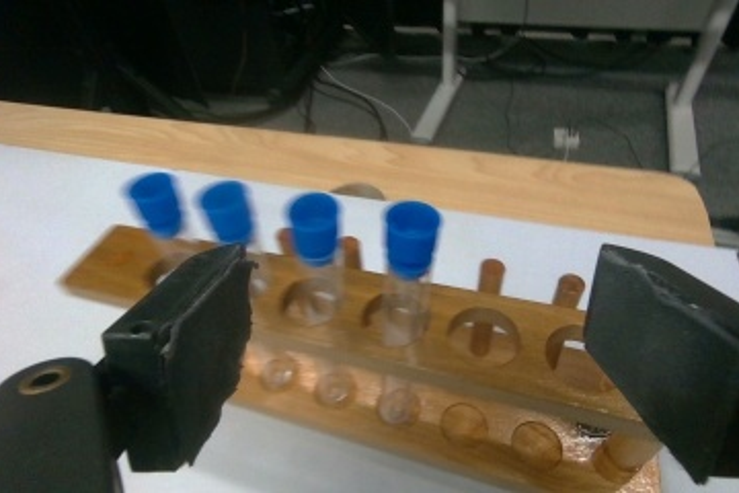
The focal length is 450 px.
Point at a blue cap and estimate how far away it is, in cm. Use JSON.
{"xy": [411, 216], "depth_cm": 12.8}
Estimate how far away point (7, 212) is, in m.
0.356
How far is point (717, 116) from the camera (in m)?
1.382
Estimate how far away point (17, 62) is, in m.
1.222
